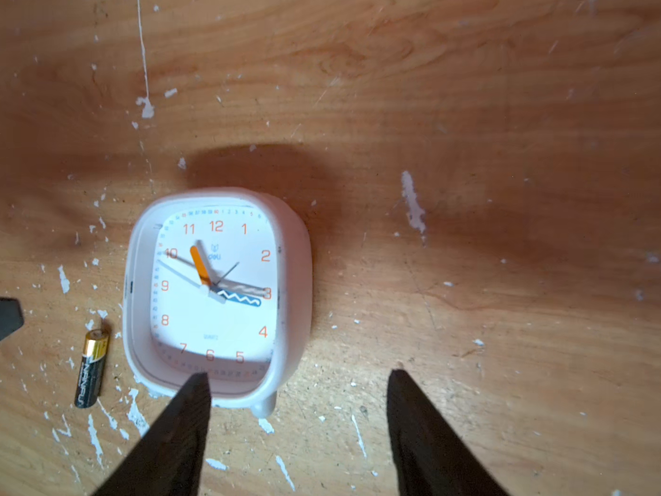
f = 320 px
To line the gripper up with the battery near [96, 338], it needs to move 14.4 cm to the left.
With respect to the gripper tips, the lateral displacement of the clock near [220, 268] is 4.2 cm to the left.
Looking down the gripper's axis, the fingertips are behind the battery near [96, 338] by 9.8 cm.
